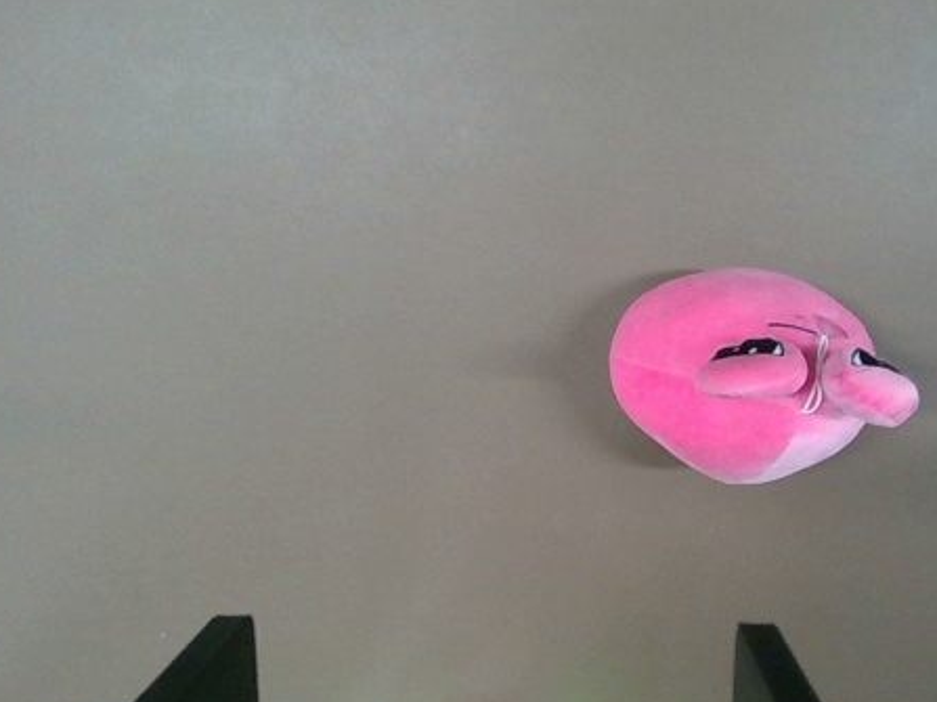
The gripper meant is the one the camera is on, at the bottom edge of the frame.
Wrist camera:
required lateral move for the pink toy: right
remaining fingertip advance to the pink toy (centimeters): 29.4
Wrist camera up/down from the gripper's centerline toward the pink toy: up
